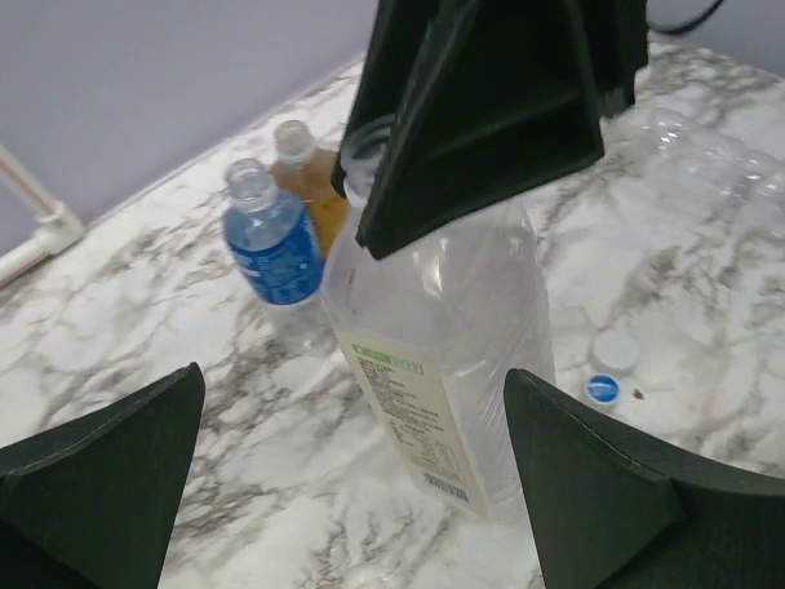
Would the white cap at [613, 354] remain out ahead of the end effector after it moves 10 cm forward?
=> yes
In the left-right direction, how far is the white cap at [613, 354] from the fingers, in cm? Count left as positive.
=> -21.4
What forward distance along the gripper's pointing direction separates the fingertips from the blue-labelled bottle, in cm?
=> 18.8
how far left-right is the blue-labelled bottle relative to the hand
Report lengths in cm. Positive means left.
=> +6.8
